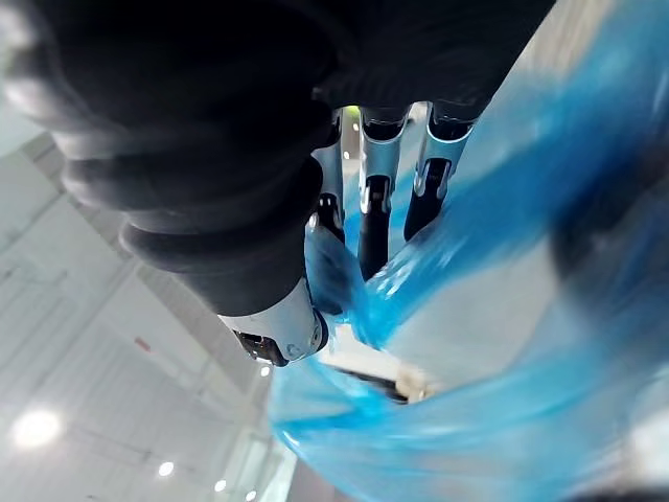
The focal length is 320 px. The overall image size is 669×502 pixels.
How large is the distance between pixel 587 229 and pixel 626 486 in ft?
0.553

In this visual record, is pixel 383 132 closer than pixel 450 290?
Yes

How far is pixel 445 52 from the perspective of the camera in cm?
5.5

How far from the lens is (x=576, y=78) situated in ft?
0.514

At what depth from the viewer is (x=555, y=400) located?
0.186 metres

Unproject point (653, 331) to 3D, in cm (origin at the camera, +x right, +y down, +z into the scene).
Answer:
(14.4, 3.0, 13.7)

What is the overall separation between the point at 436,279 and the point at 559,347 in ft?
0.281

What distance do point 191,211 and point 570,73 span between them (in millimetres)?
198

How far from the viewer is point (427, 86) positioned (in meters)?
0.063

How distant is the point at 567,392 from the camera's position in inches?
7.14

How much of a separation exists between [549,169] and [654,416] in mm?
160

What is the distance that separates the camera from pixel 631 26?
0.450ft

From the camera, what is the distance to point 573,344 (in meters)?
0.169

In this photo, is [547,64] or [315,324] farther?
[547,64]

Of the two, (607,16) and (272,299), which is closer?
(272,299)

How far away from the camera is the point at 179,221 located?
2.39 inches

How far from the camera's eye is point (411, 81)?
2.37 inches

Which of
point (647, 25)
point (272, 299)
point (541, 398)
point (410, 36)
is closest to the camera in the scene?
point (410, 36)

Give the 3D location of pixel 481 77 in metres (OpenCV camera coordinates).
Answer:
(0.030, -0.036, 0.062)

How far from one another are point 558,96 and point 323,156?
0.441ft

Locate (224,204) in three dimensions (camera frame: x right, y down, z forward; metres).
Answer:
(-0.019, -0.011, 0.059)

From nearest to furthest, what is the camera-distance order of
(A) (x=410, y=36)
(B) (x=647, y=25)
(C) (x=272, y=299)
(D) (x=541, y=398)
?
(A) (x=410, y=36), (C) (x=272, y=299), (B) (x=647, y=25), (D) (x=541, y=398)

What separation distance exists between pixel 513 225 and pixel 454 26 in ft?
0.422
